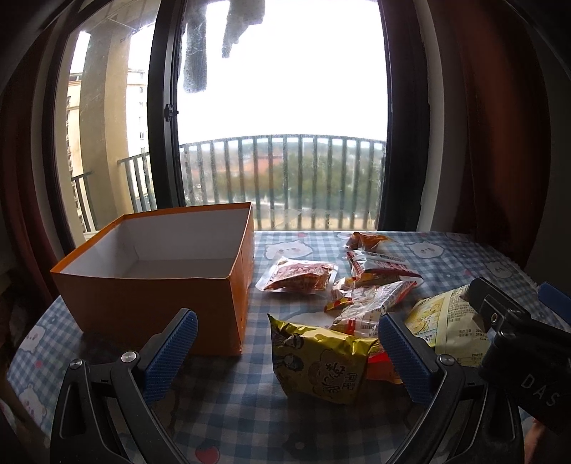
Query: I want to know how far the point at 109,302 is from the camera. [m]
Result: 0.186 meters.
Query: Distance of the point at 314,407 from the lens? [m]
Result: 0.177 meters.
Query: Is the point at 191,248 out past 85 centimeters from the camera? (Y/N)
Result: N.
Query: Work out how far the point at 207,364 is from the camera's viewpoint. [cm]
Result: 21.9 centimeters.
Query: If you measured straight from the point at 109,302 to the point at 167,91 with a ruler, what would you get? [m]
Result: 0.680 meters.
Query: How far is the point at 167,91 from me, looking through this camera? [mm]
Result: 495 millimeters.
